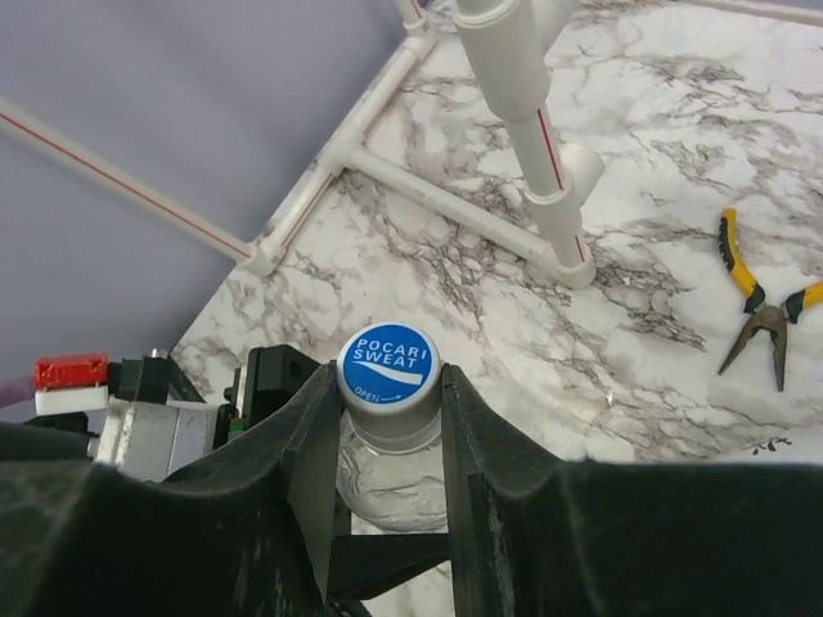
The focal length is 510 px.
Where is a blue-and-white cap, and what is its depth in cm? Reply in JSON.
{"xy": [390, 363], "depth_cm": 13.5}
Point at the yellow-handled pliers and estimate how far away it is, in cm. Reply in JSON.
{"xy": [769, 318], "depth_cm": 40.4}
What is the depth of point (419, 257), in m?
0.59
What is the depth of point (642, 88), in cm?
53.6
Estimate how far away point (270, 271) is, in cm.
67.9
